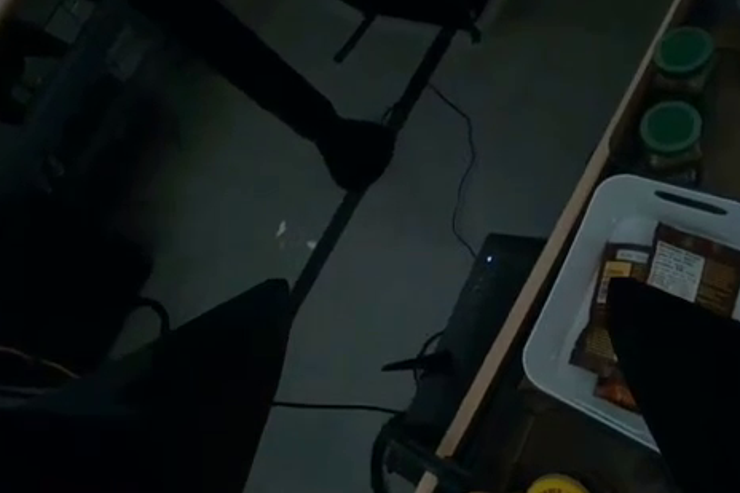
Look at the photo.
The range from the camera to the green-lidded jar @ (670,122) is 41 centimeters.
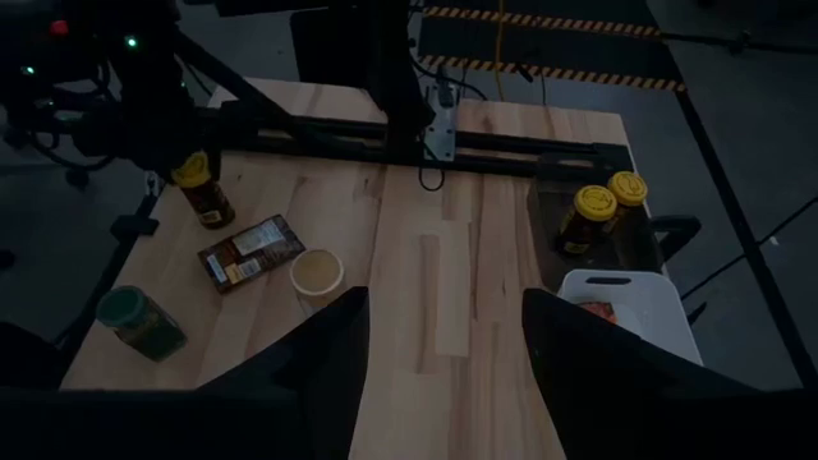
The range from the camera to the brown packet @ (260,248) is 57 centimeters.
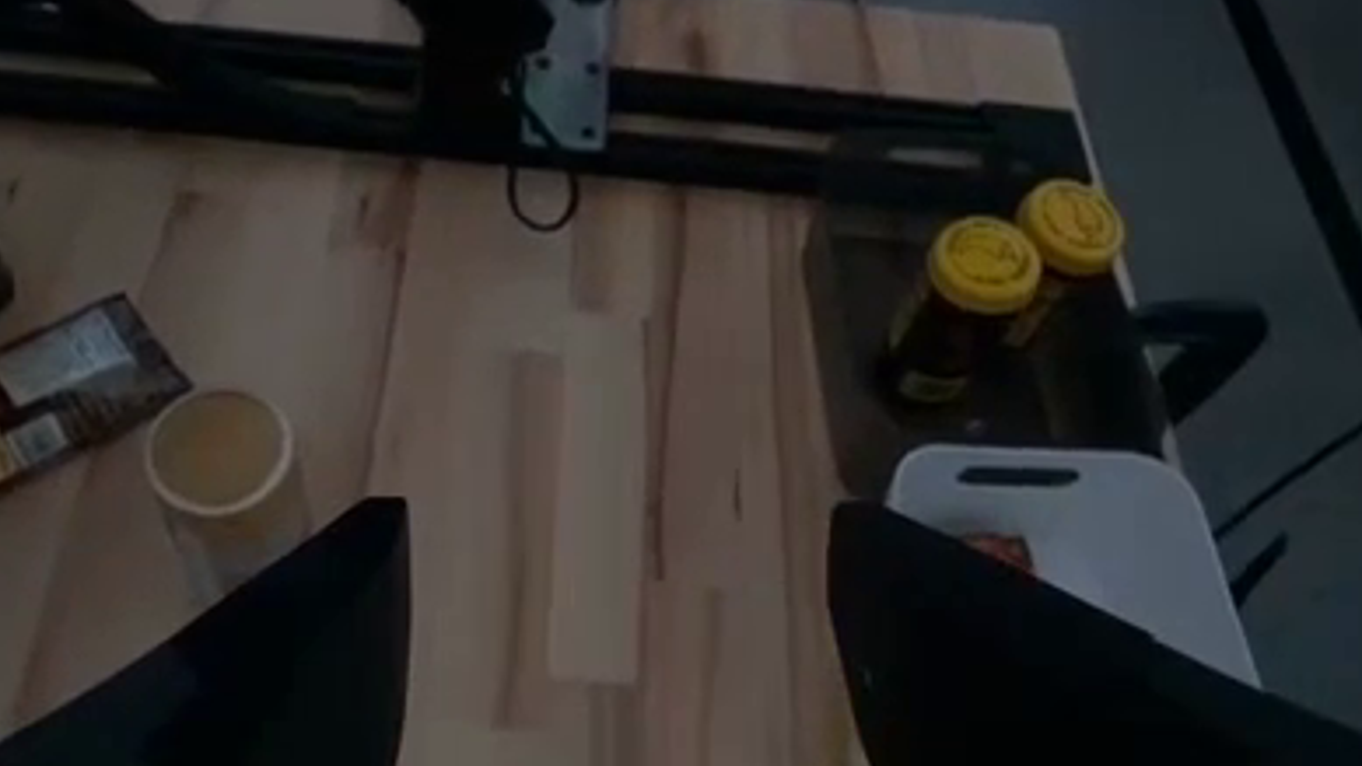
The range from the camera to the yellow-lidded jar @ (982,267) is 53 centimeters.
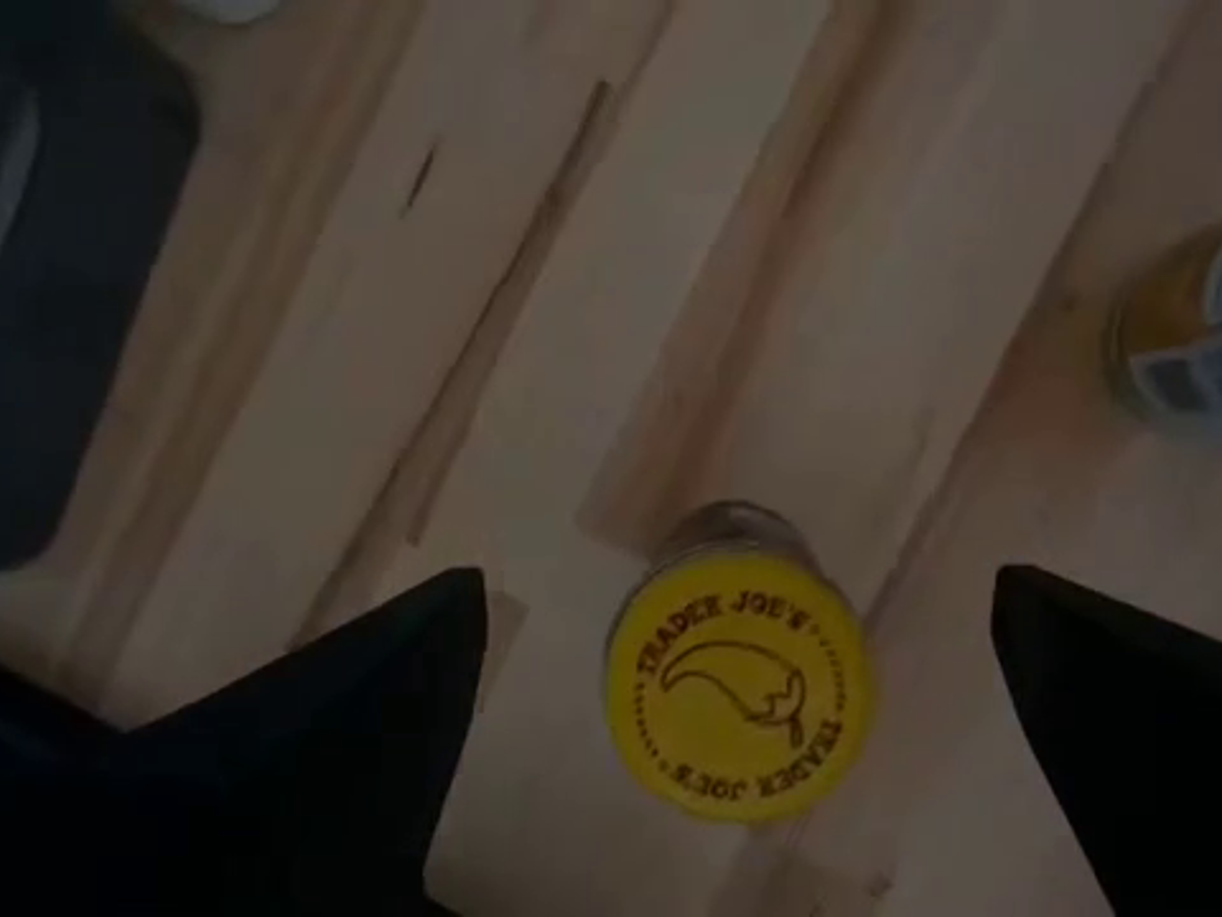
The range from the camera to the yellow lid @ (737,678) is 15 centimeters.
